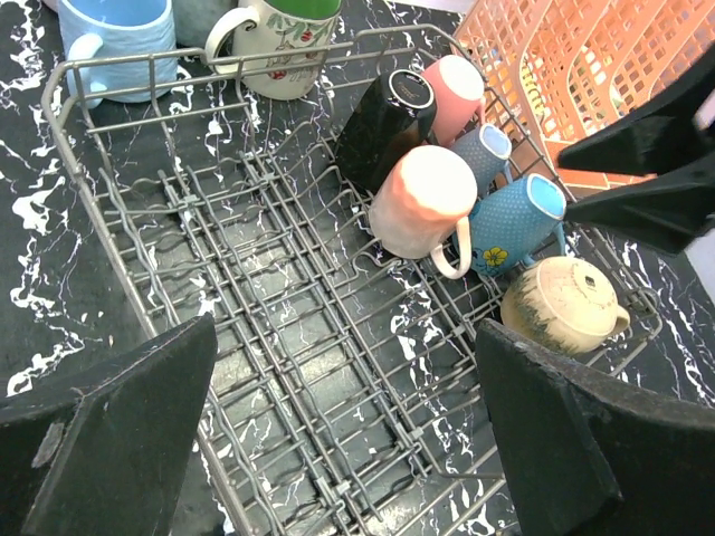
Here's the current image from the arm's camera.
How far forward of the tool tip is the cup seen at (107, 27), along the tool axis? 0.308 m or so.
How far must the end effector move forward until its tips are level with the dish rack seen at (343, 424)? Approx. 0.063 m.
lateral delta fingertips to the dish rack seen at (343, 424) From here, 0.004 m to the left.
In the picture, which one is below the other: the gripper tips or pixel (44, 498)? In the picture, pixel (44, 498) is below the gripper tips.
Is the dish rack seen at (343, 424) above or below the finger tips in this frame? In the frame, the dish rack seen at (343, 424) is below the finger tips.
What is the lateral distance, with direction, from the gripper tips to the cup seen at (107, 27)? 0.204 m to the left or so.
